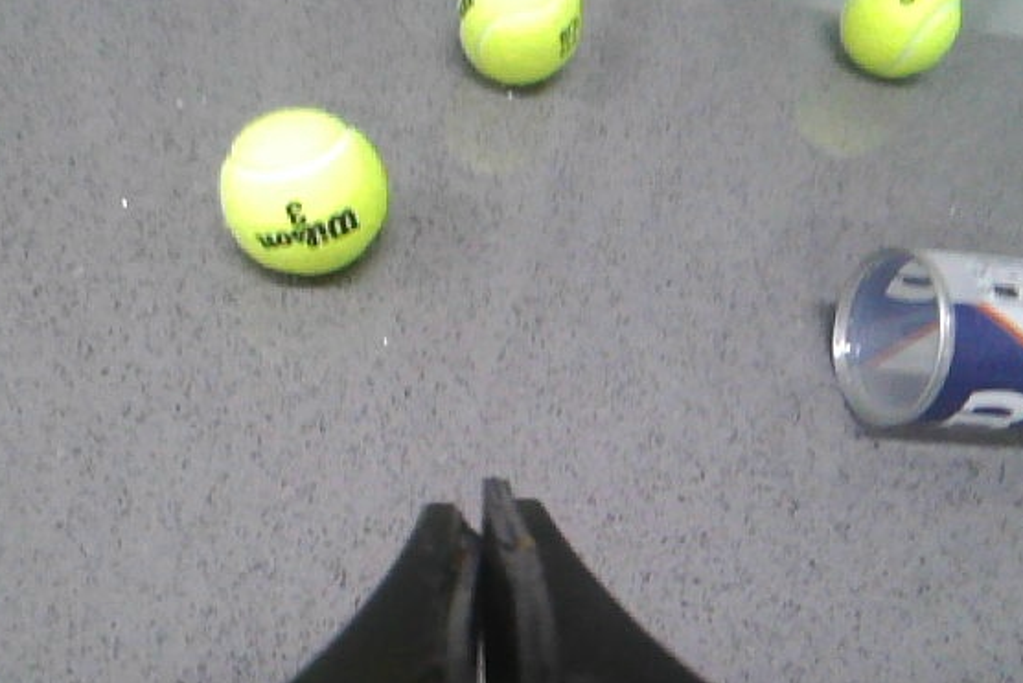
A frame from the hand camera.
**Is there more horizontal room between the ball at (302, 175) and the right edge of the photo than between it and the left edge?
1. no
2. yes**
2

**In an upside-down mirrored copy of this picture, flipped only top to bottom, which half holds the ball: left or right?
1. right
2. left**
2

